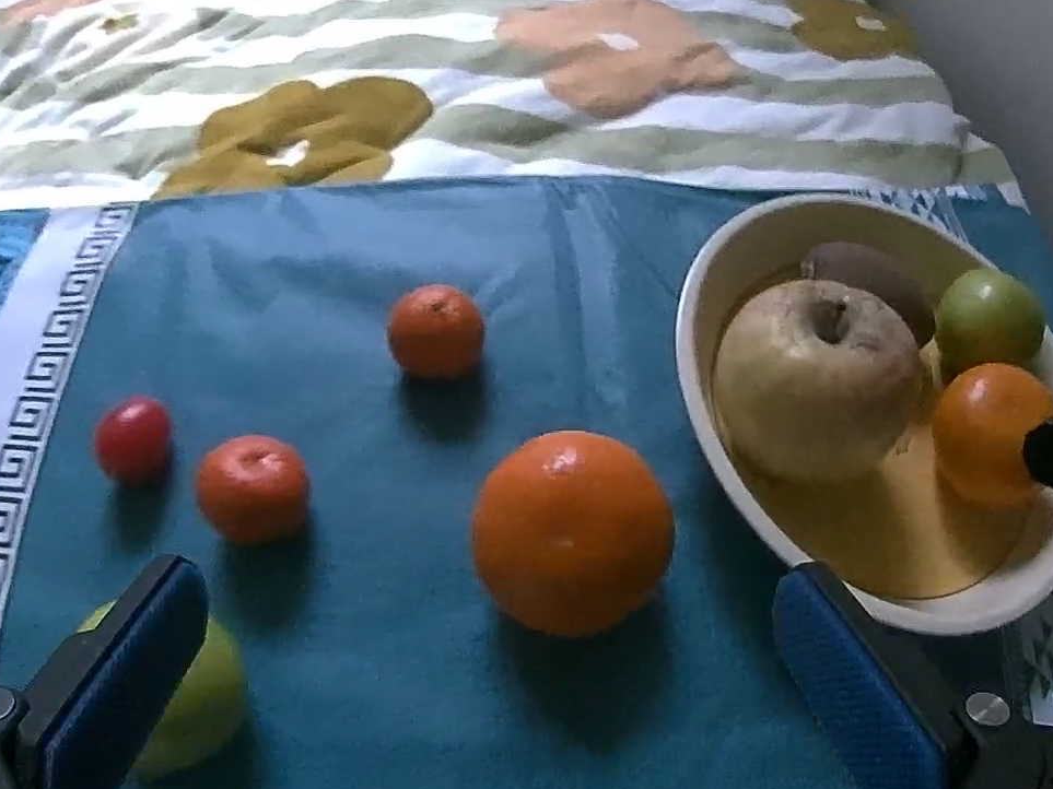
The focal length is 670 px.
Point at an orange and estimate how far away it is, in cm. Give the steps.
Position in the image: (573, 518)
Edges: (486, 590), (655, 477)
Apparent size = √((655 - 486)² + (590 - 477)²) = 203 px
True size ≈ 5.8 cm
Depth = focal length × true size / apparent size = 670 × 5.8 / 203 = 19.1 cm
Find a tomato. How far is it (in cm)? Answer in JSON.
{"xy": [129, 444], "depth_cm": 21.9}
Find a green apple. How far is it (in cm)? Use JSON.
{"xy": [986, 315], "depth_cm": 22.3}
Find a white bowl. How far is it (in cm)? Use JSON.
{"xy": [761, 246], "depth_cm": 27.0}
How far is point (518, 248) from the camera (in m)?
0.299
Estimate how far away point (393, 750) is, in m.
0.184
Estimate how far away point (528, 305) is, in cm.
28.1
